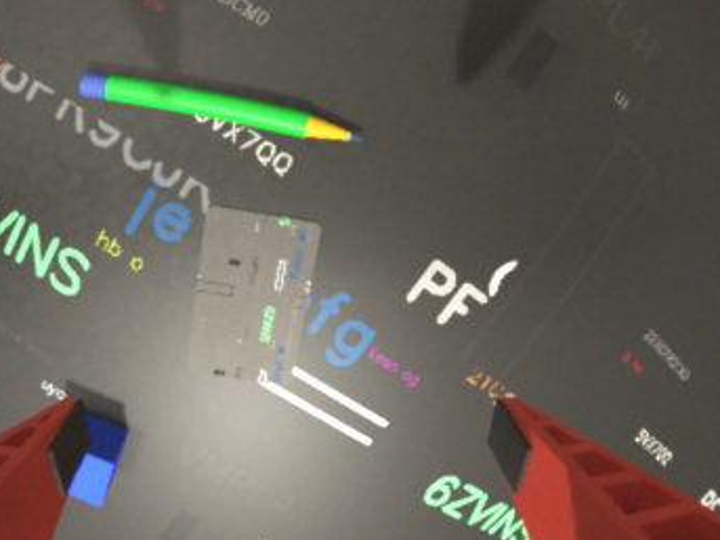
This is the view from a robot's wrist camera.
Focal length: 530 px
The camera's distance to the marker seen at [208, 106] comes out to 21 cm.
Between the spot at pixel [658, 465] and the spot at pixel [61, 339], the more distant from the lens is the spot at pixel [658, 465].
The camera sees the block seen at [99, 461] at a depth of 23 cm.
